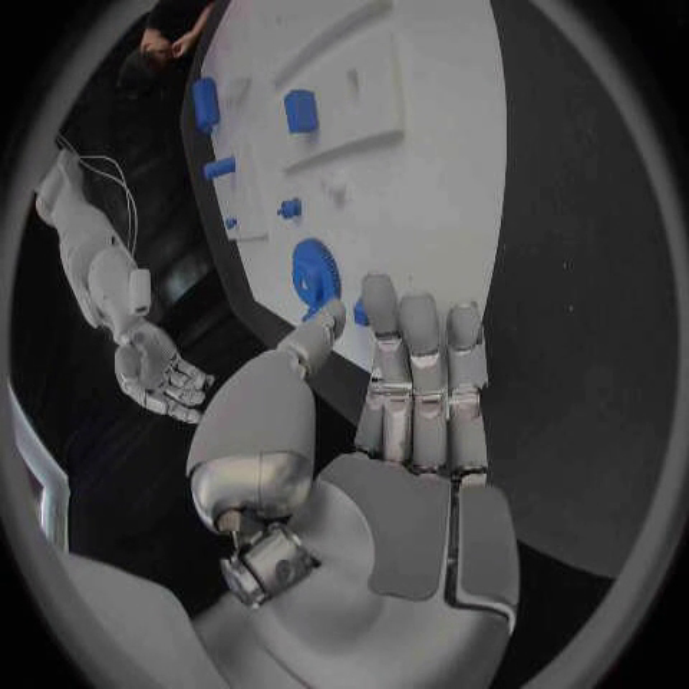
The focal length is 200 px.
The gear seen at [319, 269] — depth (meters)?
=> 0.162 meters
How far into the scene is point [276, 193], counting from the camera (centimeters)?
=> 17.0 centimeters
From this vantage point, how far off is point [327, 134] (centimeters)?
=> 9.8 centimeters
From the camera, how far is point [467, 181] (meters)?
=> 0.073 meters
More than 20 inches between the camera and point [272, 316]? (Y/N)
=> N
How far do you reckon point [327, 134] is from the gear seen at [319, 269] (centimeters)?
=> 8.7 centimeters
